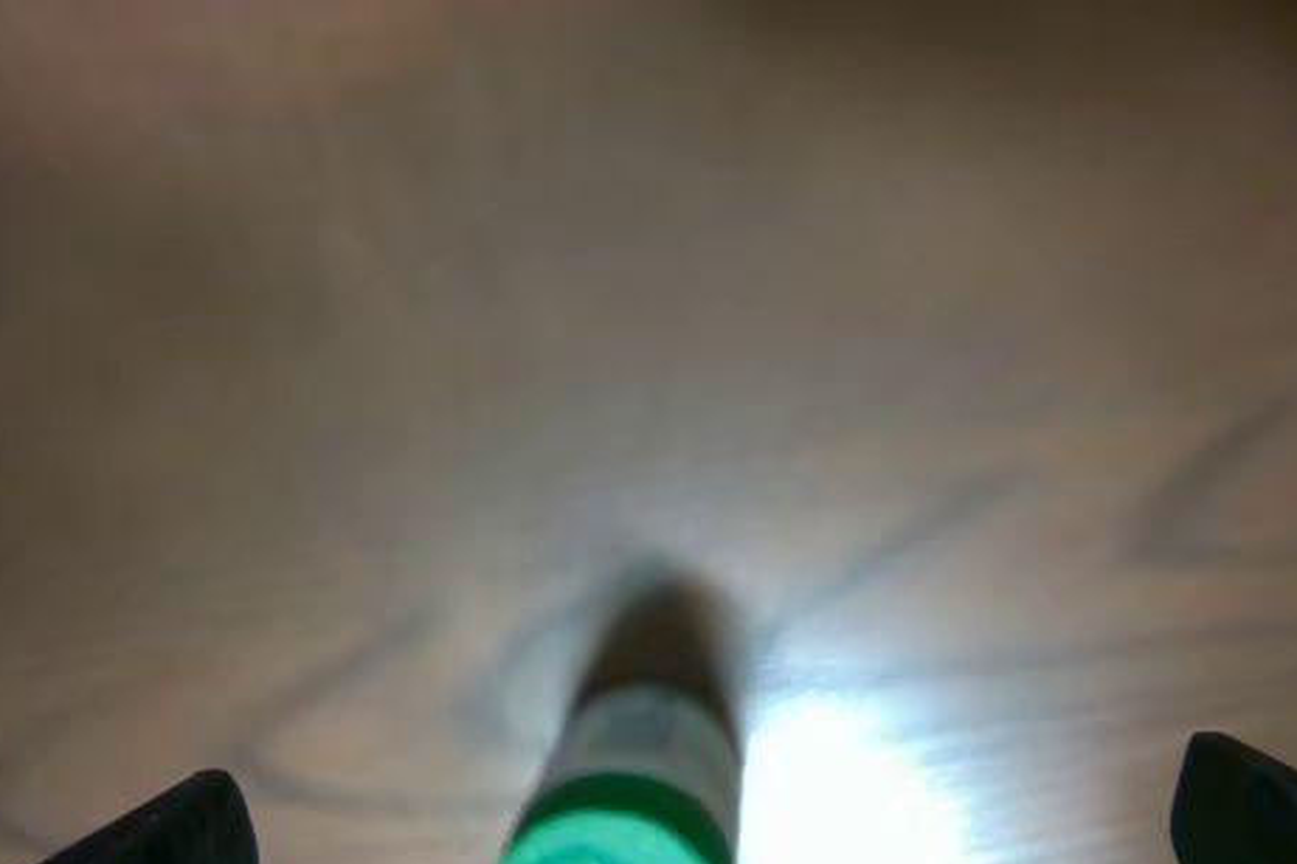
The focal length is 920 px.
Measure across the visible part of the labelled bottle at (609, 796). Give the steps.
Real size ~ 5.9 cm
Edges: (537, 792), (739, 805)
Apparent size = sqrt((739 - 537)**2 + (805 - 792)**2) = 202 px
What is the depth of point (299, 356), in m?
0.302
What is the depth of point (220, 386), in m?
0.307
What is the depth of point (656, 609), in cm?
30.7
